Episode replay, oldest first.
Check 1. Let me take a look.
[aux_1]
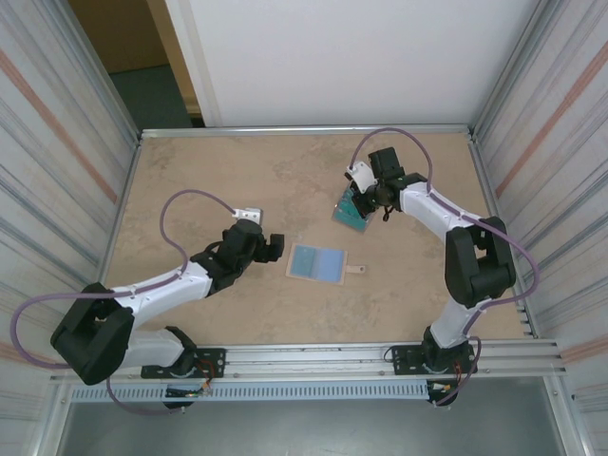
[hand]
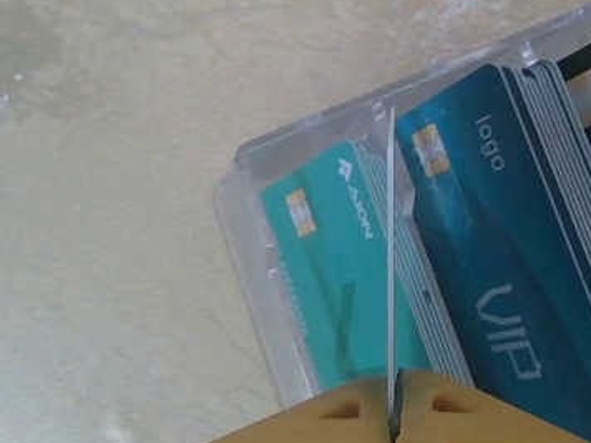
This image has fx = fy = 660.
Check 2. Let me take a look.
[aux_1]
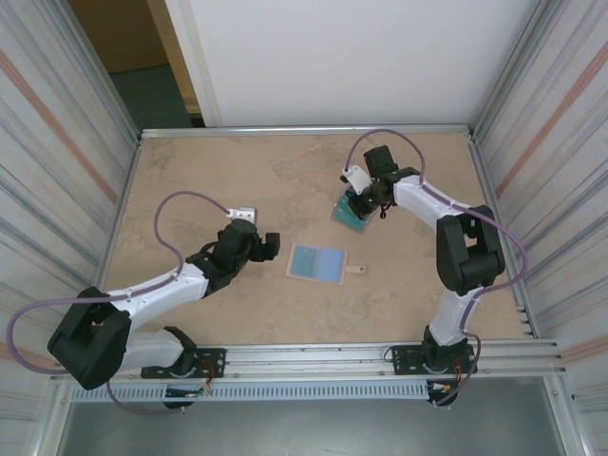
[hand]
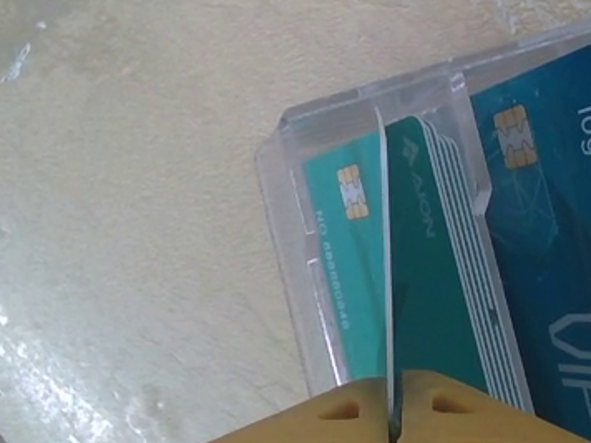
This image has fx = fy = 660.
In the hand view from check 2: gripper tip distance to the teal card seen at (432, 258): 30mm.
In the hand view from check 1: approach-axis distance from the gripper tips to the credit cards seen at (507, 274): 43mm.
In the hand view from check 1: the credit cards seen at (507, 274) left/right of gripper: Right.
